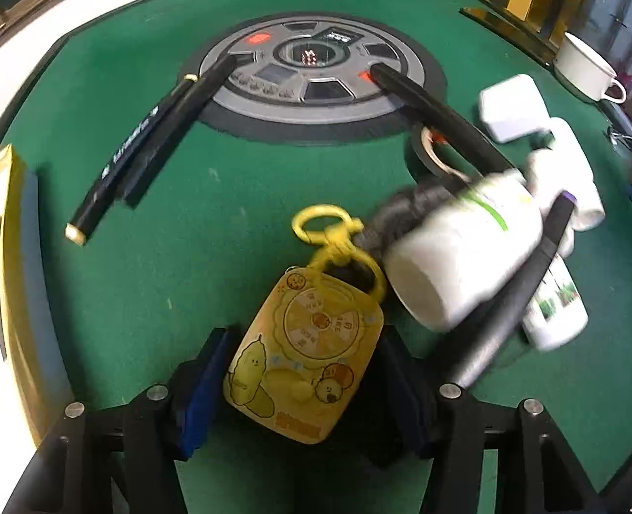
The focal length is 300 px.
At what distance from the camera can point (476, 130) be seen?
0.131 metres

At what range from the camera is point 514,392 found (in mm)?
110

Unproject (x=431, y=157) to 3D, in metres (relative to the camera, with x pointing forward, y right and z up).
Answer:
(0.143, 0.061, 0.051)

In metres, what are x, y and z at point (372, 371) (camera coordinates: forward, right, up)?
(0.113, 0.023, -0.046)

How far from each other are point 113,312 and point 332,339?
0.108 meters

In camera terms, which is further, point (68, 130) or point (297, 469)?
point (68, 130)

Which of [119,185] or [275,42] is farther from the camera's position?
[275,42]

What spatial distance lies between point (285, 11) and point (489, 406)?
14.62 inches

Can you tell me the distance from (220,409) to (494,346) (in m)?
0.108

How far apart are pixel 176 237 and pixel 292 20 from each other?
0.253 metres

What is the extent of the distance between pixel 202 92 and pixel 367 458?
0.226 m

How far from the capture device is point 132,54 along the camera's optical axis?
229 mm

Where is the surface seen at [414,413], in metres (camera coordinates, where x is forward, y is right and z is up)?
(0.070, 0.027, -0.042)

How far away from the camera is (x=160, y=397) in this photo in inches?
2.77

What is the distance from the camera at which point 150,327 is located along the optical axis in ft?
0.398

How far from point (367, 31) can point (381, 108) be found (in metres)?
0.130

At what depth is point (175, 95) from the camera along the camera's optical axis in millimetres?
165

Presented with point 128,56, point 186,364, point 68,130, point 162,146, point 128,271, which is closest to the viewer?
point 186,364

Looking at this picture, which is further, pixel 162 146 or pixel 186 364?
pixel 162 146

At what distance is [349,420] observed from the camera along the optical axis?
107 mm

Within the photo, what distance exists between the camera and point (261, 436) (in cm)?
10.5

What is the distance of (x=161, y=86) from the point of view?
0.195 metres

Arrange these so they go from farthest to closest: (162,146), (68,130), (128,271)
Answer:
(68,130)
(162,146)
(128,271)
